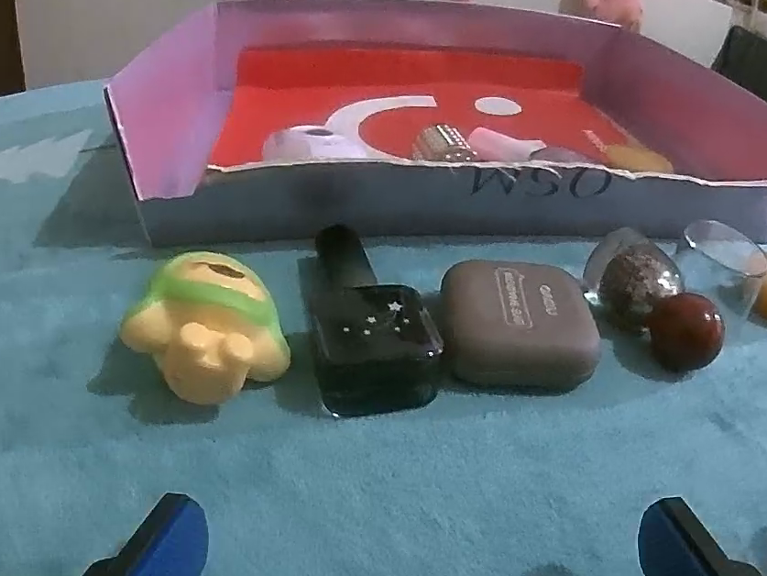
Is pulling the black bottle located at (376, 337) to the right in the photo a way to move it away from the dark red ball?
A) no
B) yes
A)
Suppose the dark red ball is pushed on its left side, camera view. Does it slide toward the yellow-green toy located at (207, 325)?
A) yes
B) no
B)
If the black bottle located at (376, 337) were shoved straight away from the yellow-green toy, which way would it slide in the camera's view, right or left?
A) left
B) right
B)
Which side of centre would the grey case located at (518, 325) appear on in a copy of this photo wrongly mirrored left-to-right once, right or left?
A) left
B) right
A)
